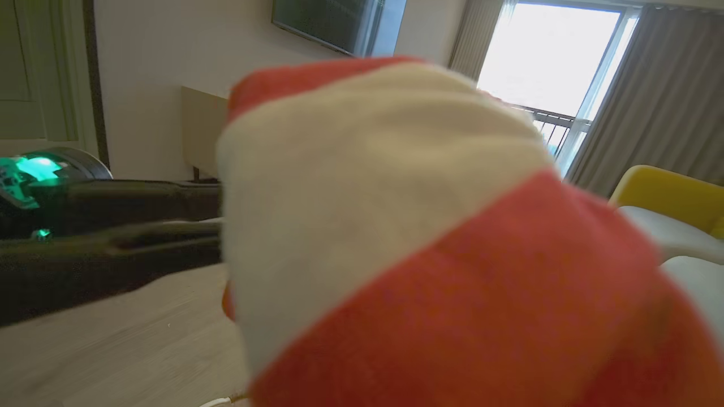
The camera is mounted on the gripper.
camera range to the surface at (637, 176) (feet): 6.9
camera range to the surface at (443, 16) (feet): 9.9
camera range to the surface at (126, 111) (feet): 3.7
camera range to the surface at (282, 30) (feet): 5.1
